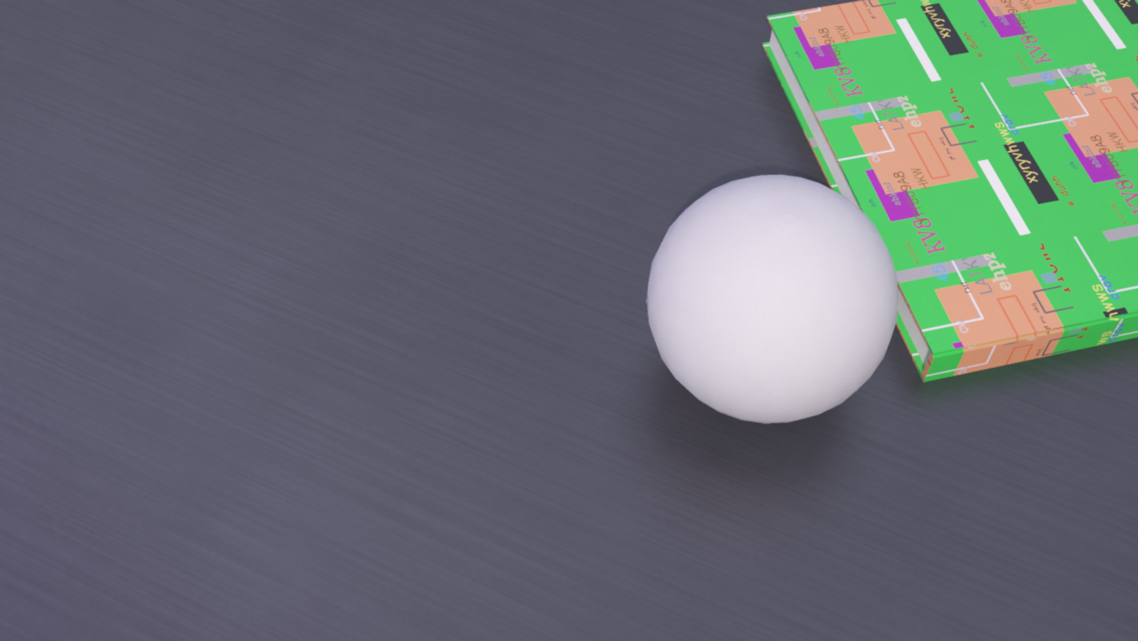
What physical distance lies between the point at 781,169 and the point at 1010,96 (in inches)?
3.11

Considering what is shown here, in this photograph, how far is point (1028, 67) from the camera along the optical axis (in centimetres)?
43.1

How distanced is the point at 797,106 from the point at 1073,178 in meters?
0.091

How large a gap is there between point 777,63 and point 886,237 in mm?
91

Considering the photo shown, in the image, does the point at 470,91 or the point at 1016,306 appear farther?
the point at 470,91

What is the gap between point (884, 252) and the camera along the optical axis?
1.095 feet

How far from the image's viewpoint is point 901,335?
1.257 feet

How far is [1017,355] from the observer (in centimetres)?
37.5

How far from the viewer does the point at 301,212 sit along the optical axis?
16.11 inches

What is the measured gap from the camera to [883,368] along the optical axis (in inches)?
14.83

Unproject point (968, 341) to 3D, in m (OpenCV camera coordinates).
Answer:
(0.113, 0.006, 0.366)

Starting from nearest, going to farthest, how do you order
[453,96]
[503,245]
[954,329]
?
1. [954,329]
2. [503,245]
3. [453,96]

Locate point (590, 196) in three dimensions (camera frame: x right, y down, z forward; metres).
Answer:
(0.007, -0.040, 0.414)

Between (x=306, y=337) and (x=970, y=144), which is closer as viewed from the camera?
(x=306, y=337)

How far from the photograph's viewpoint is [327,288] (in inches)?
15.43

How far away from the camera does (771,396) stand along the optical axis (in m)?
0.327

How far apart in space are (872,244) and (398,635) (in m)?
0.156

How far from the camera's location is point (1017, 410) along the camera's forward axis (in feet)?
1.210

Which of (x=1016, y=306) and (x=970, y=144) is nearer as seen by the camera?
(x=1016, y=306)

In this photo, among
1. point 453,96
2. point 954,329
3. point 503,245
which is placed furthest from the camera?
point 453,96

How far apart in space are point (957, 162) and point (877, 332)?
0.104 m

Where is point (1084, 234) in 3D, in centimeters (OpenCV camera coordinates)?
(15.5, -2.6, 38.9)

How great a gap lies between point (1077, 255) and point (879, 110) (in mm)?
78
